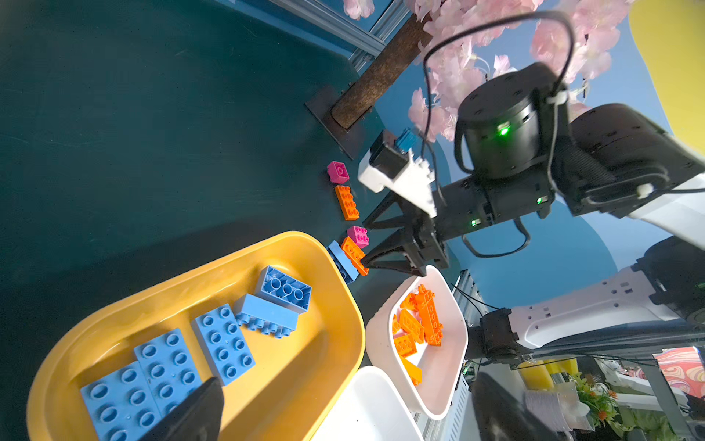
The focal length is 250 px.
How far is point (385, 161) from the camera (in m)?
0.220
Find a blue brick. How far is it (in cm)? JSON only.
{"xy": [118, 400], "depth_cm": 17.5}
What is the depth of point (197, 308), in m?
0.244
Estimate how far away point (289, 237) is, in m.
0.279
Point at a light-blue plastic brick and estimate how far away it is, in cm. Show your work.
Pixel: (277, 288)
Opposite edges: (258, 279), (309, 300)
Apparent size = sqrt((309 - 258)^2 + (300 - 279)^2) = 55 px
Real size ≈ 6.7 cm
Distance from the camera = focal length * real size / apparent size = 250 * 6.7 / 55 = 30.5 cm
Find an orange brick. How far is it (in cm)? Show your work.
Pixel: (349, 207)
Opposite edges: (341, 185), (353, 219)
Apparent size = sqrt((353 - 341)^2 + (219 - 185)^2) = 36 px
Real size ≈ 6.3 cm
Distance from the camera = focal length * real size / apparent size = 250 * 6.3 / 36 = 43.8 cm
